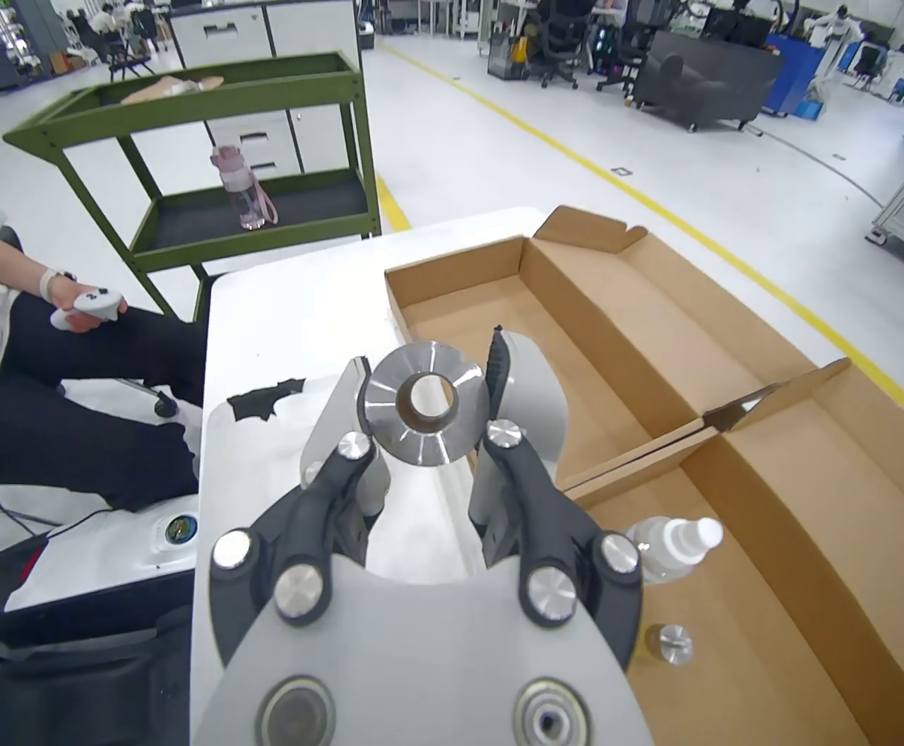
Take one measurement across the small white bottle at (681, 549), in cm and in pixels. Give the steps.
Physical span ~ 3.5 cm
Edges: (667, 517), (691, 572)
Span in pixels = sqrt((691 - 667)**2 + (572 - 517)**2) = 60 px
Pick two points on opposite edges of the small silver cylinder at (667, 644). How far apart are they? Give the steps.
Physical span ~ 2.4 cm
Edges: (667, 624), (667, 662)
Span in pixels = 662 - 624 = 38 px
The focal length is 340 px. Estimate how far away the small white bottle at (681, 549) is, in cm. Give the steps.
Distance = focal length * physical span / span in pixels = 340 * 3.5 / 60 = 19.8 cm
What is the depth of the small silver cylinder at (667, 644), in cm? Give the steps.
Distance = focal length * physical span / span in pixels = 340 * 2.4 / 38 = 21.5 cm
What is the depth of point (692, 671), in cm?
22.9
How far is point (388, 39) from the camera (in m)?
4.900
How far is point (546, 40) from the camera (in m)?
3.032
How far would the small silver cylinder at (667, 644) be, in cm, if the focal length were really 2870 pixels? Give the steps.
Distance = focal length * physical span / span in pixels = 2870 * 2.4 / 38 = 181.3 cm
